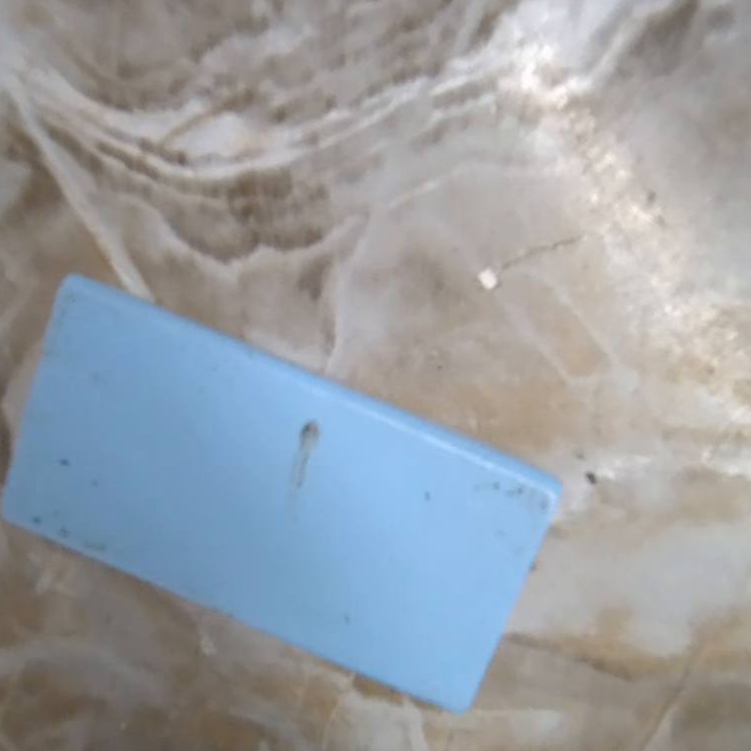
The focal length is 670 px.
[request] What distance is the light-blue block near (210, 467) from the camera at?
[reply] 7.6 cm
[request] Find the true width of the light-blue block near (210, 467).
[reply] 2.8 cm
